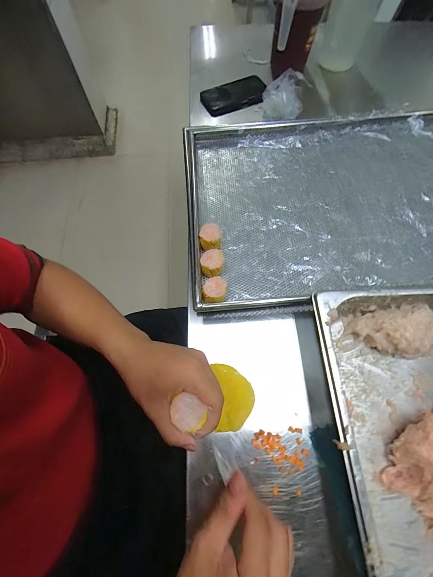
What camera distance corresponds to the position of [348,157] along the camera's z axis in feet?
1.693

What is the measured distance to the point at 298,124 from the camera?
1.765 feet

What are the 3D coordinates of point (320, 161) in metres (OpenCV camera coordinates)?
(0.220, -0.270, 0.514)

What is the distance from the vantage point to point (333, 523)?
0.312 meters

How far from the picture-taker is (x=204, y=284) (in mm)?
373

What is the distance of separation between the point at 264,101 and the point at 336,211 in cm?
34.8

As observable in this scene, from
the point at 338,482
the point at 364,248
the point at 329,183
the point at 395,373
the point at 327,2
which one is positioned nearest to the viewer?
the point at 338,482

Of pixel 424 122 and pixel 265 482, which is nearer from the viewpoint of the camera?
pixel 265 482

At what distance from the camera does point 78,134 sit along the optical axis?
1.520 meters

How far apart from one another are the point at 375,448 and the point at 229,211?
431 millimetres

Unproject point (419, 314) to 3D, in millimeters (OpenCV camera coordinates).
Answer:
(291, 37, 354)

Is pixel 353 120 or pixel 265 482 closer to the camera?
pixel 265 482

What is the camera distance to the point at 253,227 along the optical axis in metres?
0.451

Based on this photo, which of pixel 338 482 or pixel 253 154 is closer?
pixel 338 482

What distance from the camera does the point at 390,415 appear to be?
1.160ft

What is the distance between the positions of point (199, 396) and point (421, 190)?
55.8 centimetres

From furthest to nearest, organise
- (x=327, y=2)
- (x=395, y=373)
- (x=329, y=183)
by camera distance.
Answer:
(x=327, y=2) > (x=329, y=183) > (x=395, y=373)

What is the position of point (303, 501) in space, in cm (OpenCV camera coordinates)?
(11.2, 27.2, 32.1)

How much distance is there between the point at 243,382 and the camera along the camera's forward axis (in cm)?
36.6

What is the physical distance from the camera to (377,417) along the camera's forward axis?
35.3 cm

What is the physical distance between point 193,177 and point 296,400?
0.436 metres

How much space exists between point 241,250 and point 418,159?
17.06 inches

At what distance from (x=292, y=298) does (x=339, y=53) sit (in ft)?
2.301
